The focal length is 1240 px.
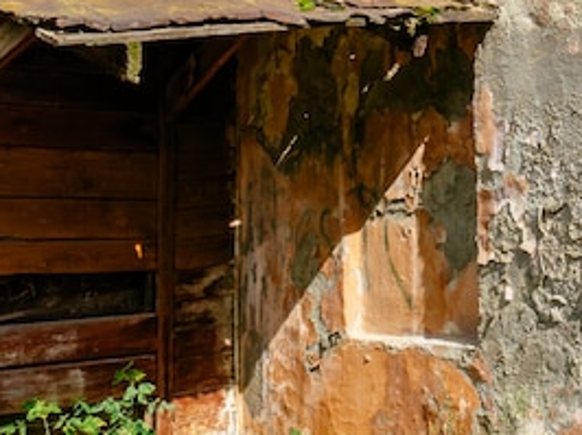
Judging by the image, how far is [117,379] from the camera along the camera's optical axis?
5.99 meters

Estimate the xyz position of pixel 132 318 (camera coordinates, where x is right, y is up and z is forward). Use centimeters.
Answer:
(-76, -48, 616)

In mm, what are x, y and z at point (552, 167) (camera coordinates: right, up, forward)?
(977, 187, 4570)

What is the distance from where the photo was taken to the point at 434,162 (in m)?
5.31

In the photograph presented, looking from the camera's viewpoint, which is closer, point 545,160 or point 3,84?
point 545,160

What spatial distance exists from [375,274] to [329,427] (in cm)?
77

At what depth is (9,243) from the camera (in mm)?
5663

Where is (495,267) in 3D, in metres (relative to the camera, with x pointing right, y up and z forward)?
(0.80, -0.20, 4.83)

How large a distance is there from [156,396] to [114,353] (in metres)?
0.34

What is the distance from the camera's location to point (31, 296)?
5798 mm

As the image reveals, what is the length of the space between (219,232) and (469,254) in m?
1.71

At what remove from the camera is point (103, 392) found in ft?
19.9

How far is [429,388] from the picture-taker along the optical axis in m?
5.21

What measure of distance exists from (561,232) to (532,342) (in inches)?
17.5

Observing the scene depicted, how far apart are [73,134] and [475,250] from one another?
197 centimetres

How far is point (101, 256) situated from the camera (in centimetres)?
598

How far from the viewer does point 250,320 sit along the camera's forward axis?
644cm

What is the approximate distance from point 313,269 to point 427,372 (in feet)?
3.06

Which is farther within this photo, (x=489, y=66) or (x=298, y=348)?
(x=298, y=348)

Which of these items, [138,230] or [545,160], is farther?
[138,230]

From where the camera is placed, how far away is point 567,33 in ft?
14.8
